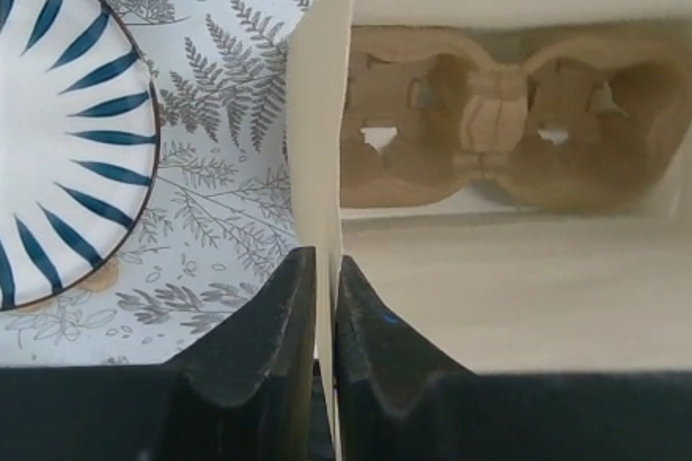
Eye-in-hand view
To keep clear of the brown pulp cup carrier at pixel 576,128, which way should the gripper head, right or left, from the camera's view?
left
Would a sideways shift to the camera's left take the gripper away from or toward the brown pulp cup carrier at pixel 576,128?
away from
